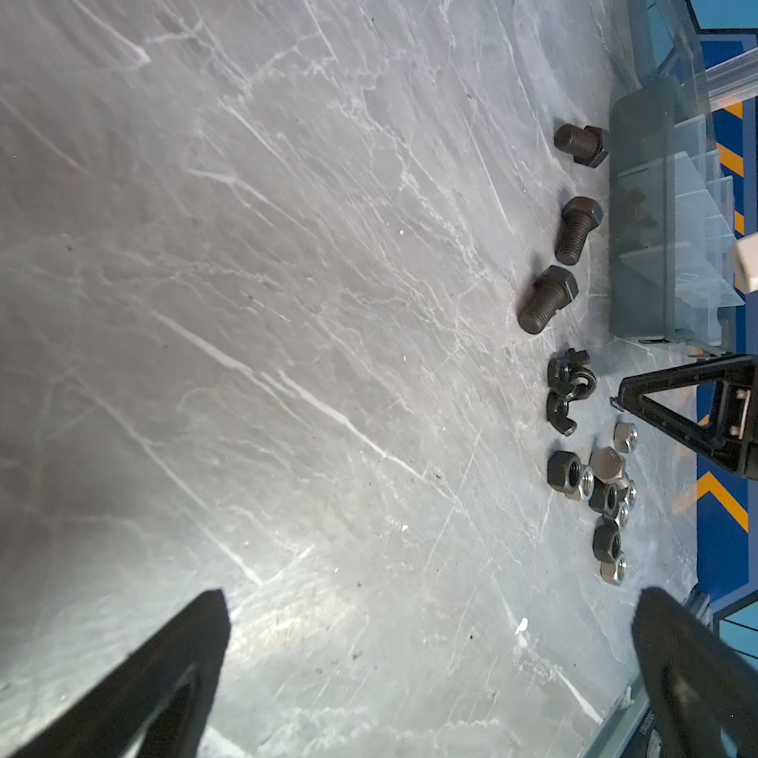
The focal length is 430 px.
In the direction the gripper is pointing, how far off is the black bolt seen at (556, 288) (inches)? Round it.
7 in
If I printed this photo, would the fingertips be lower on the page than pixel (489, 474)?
yes
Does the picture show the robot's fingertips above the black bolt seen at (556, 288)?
no
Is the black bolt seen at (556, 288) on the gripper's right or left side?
right
